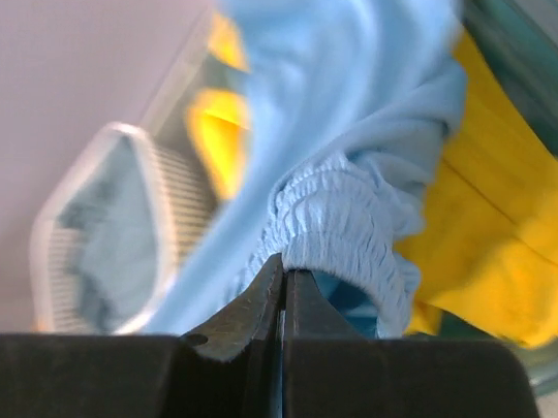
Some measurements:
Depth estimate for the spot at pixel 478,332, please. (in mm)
284 mm from the camera.

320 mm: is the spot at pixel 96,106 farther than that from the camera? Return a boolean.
True

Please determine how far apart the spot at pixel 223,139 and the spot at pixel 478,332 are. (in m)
0.264 m

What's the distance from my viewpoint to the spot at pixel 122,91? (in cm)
I'd say 58.6 cm.

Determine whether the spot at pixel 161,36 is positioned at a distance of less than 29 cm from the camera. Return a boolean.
False

